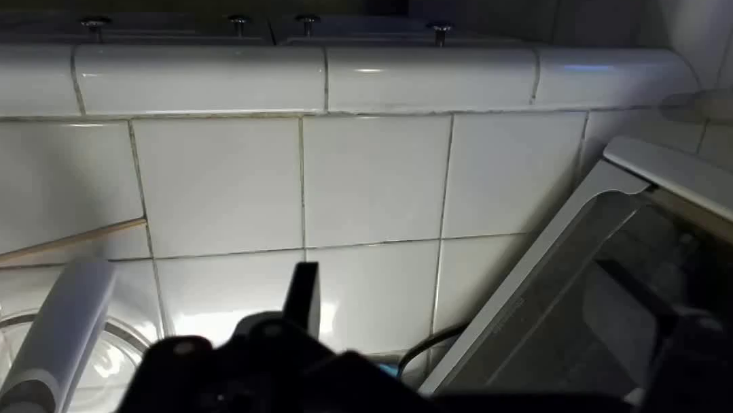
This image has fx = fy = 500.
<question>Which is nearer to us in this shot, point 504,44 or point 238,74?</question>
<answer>point 238,74</answer>
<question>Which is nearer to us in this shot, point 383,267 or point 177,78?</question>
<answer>point 177,78</answer>
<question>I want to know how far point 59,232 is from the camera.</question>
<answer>about 0.343 m</answer>
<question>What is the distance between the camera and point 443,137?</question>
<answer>about 0.366 m</answer>
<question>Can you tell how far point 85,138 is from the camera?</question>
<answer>about 0.321 m</answer>
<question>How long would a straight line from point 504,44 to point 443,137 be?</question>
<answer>about 0.083 m</answer>
